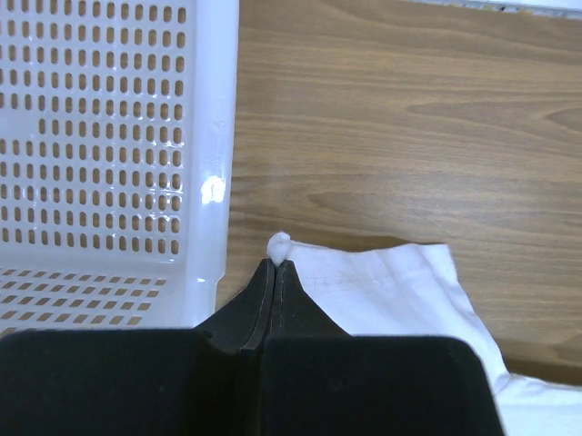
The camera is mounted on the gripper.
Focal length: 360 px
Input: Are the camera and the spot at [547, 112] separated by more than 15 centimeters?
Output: Yes.
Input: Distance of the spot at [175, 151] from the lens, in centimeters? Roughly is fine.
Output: 25
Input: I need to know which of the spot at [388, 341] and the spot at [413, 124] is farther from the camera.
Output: spot at [413, 124]
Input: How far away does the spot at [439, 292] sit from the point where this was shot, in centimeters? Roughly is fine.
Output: 25
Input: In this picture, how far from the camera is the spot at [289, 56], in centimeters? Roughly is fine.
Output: 24
